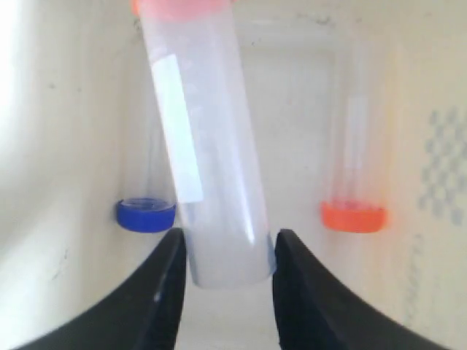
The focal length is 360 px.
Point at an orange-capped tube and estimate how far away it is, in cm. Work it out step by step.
Position in the image: (212, 146)
Edge pixels: (166, 147), (252, 130)
Span in pixels = sqrt((252 - 166)^2 + (147 - 130)^2) = 88 px
Actual span ≈ 2.8 cm
Depth = focal length * actual span / span in pixels = 360 * 2.8 / 88 = 11.5 cm
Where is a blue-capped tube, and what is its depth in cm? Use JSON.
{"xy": [147, 213], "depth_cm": 20.4}
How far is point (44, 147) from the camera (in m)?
0.15
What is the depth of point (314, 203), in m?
0.22
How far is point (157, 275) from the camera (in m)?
0.08
